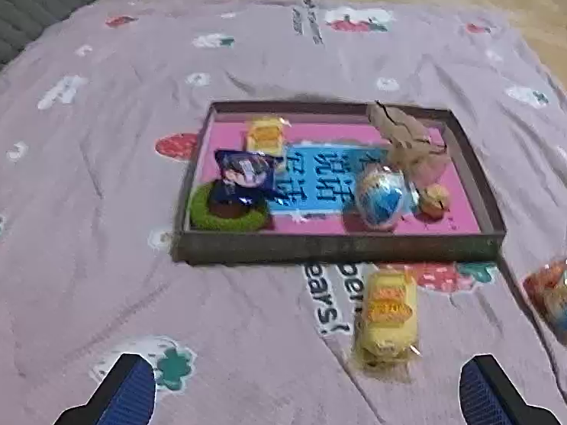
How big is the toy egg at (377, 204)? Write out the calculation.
Physical size ≈ 6.0 cm
Edges: (370, 228), (390, 167)
Size in pixels = √((390 − 370)² + (228 − 167)²) = 64 px
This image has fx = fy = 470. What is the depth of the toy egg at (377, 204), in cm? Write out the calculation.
Distance = focal length × physical size / size in pixels = 470 × 6.0 / 64 = 44.1 cm
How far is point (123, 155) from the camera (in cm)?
51.7
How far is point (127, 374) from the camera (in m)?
0.103
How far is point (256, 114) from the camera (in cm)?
57.3
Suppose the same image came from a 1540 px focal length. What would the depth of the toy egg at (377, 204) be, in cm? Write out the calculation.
Distance = focal length × physical size / size in pixels = 1540 × 6.0 / 64 = 144.4 cm
